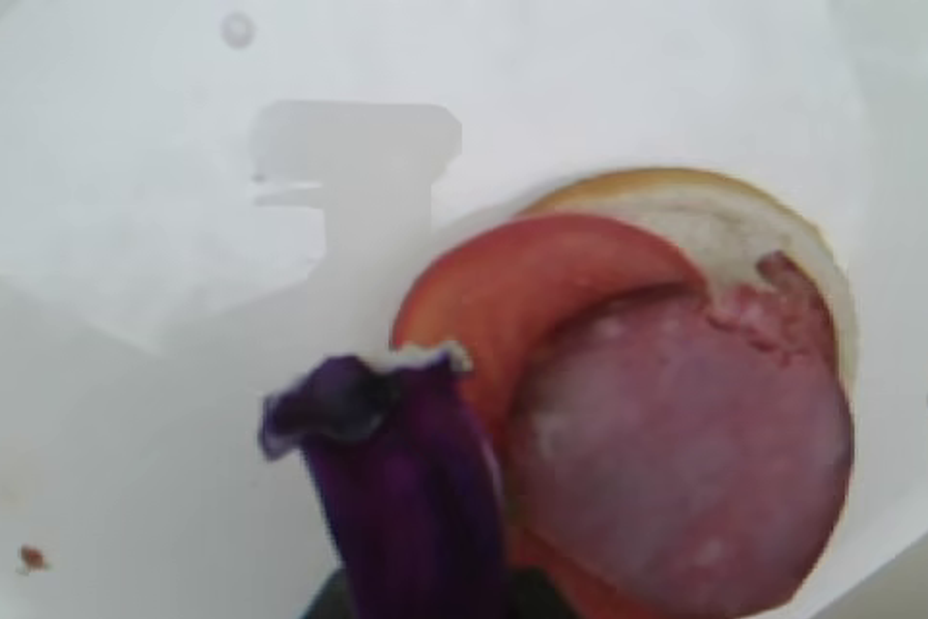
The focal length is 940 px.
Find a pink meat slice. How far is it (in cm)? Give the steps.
Location: (677, 455)
Endpoints: (507, 453), (851, 453)
Size in the image = 851 − 507 = 344 px
Physical size ≈ 6.0 cm
Depth = focal length × physical size / size in the image = 940 × 6.0 / 344 = 16.4 cm
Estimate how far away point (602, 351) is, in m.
0.162
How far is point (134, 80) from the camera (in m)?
0.176
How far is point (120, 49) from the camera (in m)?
0.175
